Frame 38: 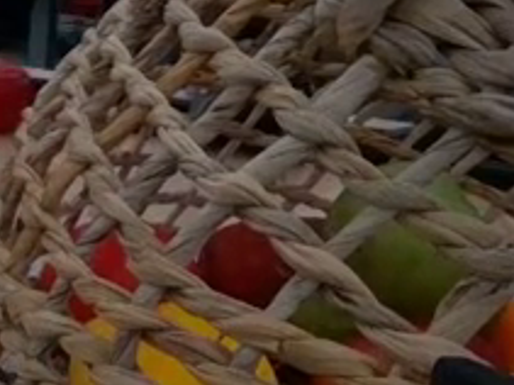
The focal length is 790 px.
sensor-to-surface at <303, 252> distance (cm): 14
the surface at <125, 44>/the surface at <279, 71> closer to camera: surface at <279, 71>
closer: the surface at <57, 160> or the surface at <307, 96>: surface at <307, 96>
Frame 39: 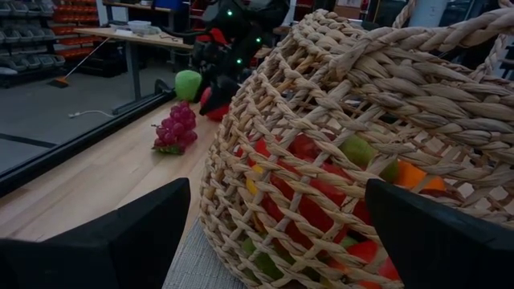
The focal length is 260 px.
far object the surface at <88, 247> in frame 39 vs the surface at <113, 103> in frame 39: surface at <113, 103> in frame 39
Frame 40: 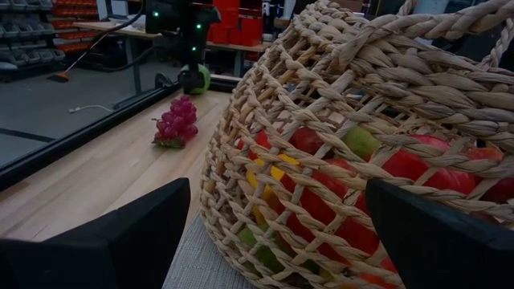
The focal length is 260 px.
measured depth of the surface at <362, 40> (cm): 13
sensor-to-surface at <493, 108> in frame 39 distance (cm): 12
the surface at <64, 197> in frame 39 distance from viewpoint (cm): 32
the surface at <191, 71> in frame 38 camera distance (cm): 17
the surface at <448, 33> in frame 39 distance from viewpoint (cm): 12
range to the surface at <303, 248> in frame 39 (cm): 16
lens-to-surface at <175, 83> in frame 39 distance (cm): 66
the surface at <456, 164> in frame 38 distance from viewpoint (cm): 14
